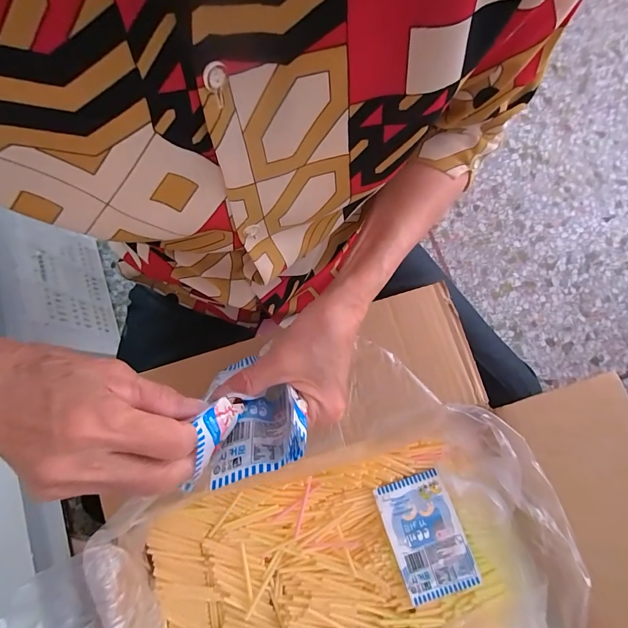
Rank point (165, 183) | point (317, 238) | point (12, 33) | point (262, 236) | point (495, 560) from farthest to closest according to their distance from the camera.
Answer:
1. point (495, 560)
2. point (317, 238)
3. point (262, 236)
4. point (165, 183)
5. point (12, 33)

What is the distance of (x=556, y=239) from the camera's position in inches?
42.57

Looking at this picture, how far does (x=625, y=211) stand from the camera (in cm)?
109.3

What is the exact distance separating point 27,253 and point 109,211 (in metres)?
0.79

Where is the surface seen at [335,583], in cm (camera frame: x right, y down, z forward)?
(2.1, 26.6, 34.6)

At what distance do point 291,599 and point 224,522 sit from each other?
99mm

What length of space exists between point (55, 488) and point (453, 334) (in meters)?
0.33

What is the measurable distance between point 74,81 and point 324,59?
0.12 meters

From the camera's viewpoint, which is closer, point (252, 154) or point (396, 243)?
point (252, 154)

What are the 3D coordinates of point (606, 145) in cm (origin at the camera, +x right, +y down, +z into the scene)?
(93.7, -54.0, 112.5)

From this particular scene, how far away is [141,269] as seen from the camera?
1.249 feet

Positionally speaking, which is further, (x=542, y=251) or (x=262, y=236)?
(x=542, y=251)

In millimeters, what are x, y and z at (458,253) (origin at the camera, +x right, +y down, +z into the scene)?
(446, -186, 1082)

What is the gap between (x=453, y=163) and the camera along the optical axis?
0.29 metres

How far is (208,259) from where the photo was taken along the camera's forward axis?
1.037 feet

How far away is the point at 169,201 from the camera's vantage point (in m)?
0.22

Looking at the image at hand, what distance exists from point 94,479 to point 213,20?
216 millimetres

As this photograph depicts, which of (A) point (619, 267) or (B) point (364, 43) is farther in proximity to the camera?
(A) point (619, 267)

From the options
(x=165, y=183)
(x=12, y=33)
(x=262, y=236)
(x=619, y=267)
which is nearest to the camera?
(x=12, y=33)

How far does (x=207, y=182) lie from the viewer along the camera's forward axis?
22.0 centimetres

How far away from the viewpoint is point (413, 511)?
34.6 cm

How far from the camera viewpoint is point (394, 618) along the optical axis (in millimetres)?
342

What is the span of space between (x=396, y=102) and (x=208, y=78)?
9.9 centimetres
